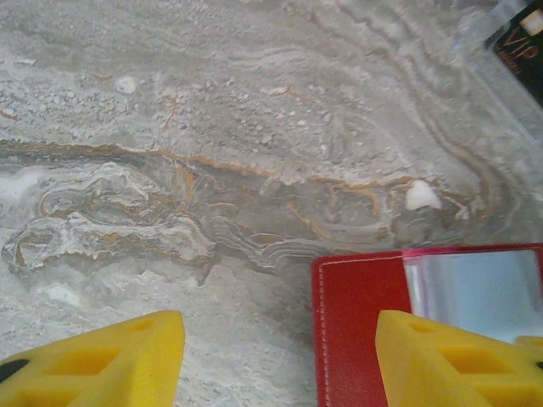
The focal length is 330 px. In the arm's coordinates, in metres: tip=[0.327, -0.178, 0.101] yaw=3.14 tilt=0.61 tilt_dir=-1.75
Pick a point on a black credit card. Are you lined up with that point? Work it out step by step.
Black credit card: pixel (518, 47)
Where the gripper would land, going straight down: (260, 294)
Error right in the image ≈ 0.152 m
Error up in the image ≈ 0.142 m
Image right, in the arm's axes = (cos(yaw), sin(yaw)) = (cos(3.14), sin(3.14)) = (-1.000, 0.002)
Image up, in the arm's axes = (-sin(yaw), cos(yaw)) = (-0.002, -1.000)
Move = error right * image right + error up * image up = 0.152 * (-1.000, 0.002) + 0.142 * (-0.002, -1.000) = (-0.152, -0.142) m
New position = tip + move = (0.327, -0.178) + (-0.152, -0.142) = (0.175, -0.320) m
Distance to move = sqrt((-0.152)^2 + (-0.142)^2) = 0.208 m
Lined up (within 0.02 m)? 0.208 >= 0.02, so no
